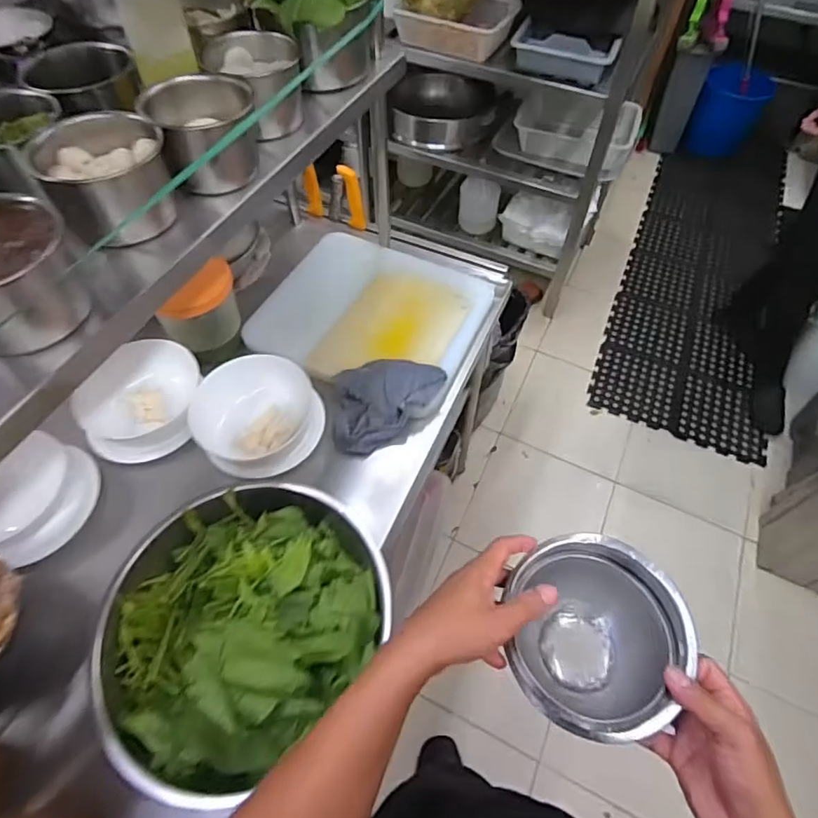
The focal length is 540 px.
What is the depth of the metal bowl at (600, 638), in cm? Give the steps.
Endpoints: (600, 535), (600, 743)
Real size ≈ 20.7 cm
Size in the image = 743 - 535 = 208 px
Distance = focal length · real size / size in the image = 540 · 20.7 / 208 = 53.7 cm
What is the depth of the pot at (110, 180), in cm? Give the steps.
Endpoints: (32, 176), (170, 176)
Real size ≈ 14.7 cm
Size in the image = 170 - 32 = 138 px
Distance = focal length · real size / size in the image = 540 · 14.7 / 138 = 57.5 cm
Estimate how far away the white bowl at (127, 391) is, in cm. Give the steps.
Endpoints: (71, 396), (193, 395)
Real size ≈ 20.4 cm
Size in the image = √((193 - 71)² + (396 - 395)²) = 122 px
Distance = focal length · real size / size in the image = 540 · 20.4 / 122 = 90.3 cm
